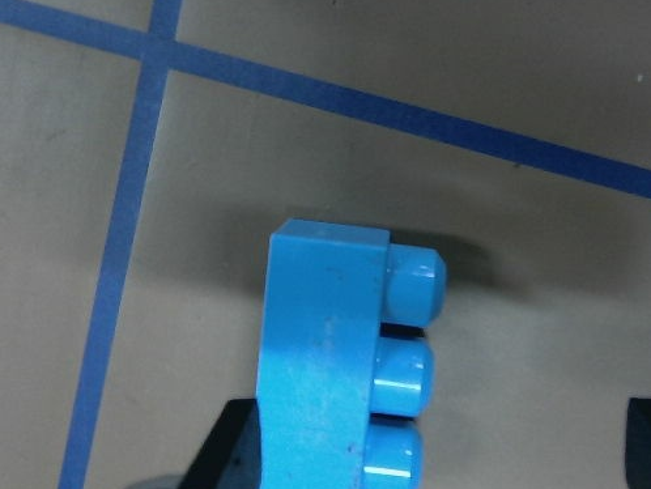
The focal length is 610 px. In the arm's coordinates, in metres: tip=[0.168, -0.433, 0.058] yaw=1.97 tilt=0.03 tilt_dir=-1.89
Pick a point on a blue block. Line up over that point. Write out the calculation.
Blue block: at (340, 281)
Going straight down, the gripper lands at: (439, 332)
Error right in the image ≈ -0.032 m
Error up in the image ≈ 0.027 m
Image right, in the arm's axes = (cos(yaw), sin(yaw)) = (cos(1.97), sin(1.97)) = (-0.389, 0.921)
Image up, in the arm's axes = (-sin(yaw), cos(yaw)) = (-0.921, -0.389)
Move = error right × image right + error up × image up = -0.032 × (-0.389, 0.921) + 0.027 × (-0.921, -0.389) = (-0.012, -0.040) m
New position = tip + move = (0.168, -0.433) + (-0.012, -0.040) = (0.156, -0.473) m
Distance to move = √((-0.012)² + (-0.040)²) = 0.042 m
Already lined up (within 0.02 m)? 0.042 ≥ 0.02, so no
